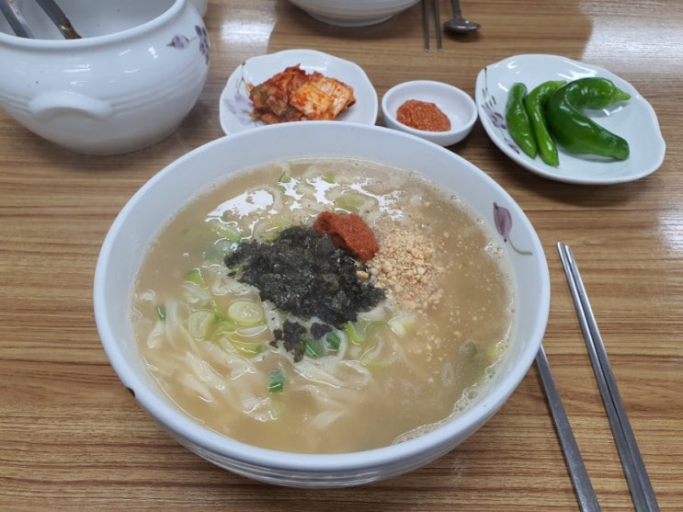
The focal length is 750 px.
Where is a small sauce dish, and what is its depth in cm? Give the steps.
Location: (438, 97)
Endpoints: (381, 98), (476, 119)
Size in the image = √((476 − 381)² + (119 − 98)²) = 97 px
Actual size ≈ 7.4 cm
Depth = focal length × actual size ÷ size in the image = 750 × 7.4 ÷ 97 = 57.2 cm
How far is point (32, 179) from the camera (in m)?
0.505
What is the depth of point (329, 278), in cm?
40.5
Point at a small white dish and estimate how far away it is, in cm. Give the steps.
Location: (611, 119)
Endpoints: (477, 80), (663, 159)
Size in the image = √((663 − 477)² + (159 − 80)²) = 202 px
Actual size ≈ 14.9 cm
Depth = focal length × actual size ÷ size in the image = 750 × 14.9 ÷ 202 = 55.3 cm
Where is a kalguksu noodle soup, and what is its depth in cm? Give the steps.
Location: (320, 326)
Endpoints: (132, 312), (513, 304)
Size in the image = √((513 − 132)² + (312 − 304)²) = 381 px
Actual size ≈ 20.3 cm
Depth = focal length × actual size ÷ size in the image = 750 × 20.3 ÷ 381 = 40.0 cm
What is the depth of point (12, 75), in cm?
45.4
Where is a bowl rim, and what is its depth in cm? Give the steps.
Location: (284, 456)
Endpoints: (96, 324), (534, 357)
Size in the image = √((534 − 96)² + (357 − 324)²) = 439 px
Actual size ≈ 19.3 cm
Depth = focal length × actual size ÷ size in the image = 750 × 19.3 ÷ 439 = 33.0 cm
